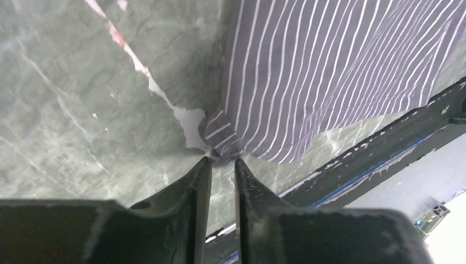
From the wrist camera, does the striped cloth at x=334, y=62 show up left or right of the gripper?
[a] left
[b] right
b
